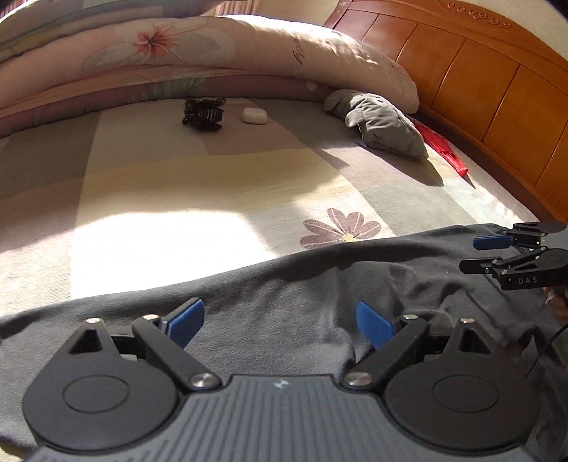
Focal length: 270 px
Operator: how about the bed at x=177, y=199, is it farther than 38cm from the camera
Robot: No
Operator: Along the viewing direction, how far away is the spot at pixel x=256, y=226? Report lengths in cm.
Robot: ~26.7cm
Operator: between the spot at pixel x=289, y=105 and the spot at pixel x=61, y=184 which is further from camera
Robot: The spot at pixel x=289, y=105
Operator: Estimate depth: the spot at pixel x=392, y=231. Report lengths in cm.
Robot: ~31.2cm
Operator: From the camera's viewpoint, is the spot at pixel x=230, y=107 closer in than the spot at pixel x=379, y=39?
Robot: Yes
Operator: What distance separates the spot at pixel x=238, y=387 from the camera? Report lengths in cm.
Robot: ~5.7cm
